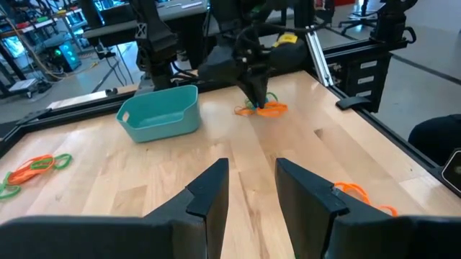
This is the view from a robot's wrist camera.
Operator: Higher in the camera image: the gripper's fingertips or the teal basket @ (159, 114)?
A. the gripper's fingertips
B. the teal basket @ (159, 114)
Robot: B
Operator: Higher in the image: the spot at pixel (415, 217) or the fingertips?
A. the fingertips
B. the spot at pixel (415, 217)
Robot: A
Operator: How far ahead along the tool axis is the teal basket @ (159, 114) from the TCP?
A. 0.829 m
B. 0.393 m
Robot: B
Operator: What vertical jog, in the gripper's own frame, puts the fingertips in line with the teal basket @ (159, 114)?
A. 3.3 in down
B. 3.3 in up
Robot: A
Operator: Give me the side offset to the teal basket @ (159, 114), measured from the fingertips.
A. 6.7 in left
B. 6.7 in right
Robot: A
